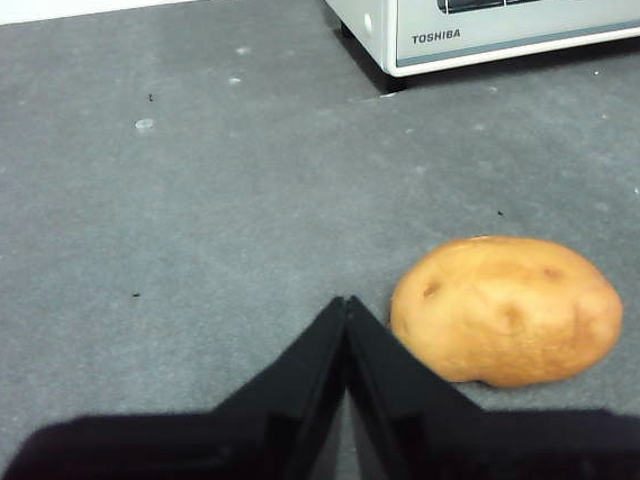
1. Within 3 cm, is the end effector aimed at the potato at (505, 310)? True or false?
False.
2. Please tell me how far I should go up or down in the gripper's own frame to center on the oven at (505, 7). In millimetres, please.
80 mm up.
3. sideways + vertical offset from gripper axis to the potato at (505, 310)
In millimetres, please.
61 mm to the right, then 35 mm down.
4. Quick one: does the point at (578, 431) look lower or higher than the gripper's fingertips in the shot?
Lower.
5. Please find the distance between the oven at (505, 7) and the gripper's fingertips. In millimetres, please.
364 mm.
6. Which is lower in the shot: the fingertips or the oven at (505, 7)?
The fingertips.
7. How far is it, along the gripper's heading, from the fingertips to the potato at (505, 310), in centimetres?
6.7 cm.
